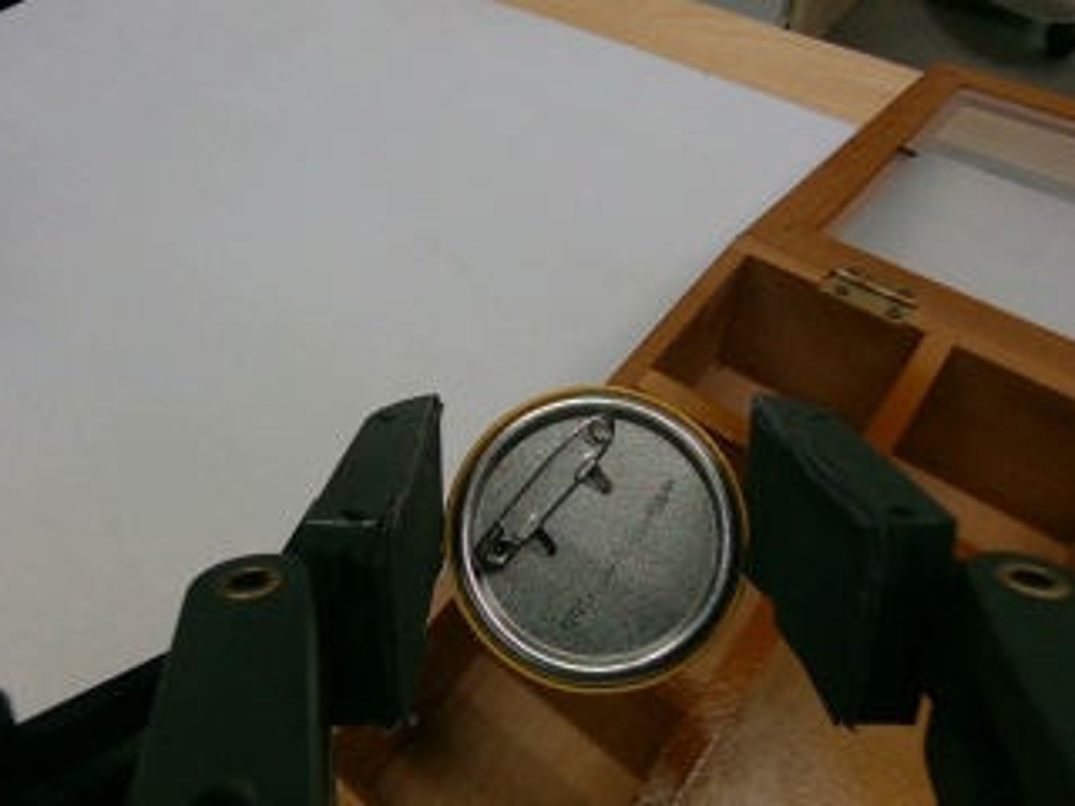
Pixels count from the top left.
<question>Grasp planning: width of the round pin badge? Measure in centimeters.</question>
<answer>roughly 3.5 centimetres</answer>
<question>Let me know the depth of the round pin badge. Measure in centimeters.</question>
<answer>roughly 8.7 centimetres</answer>
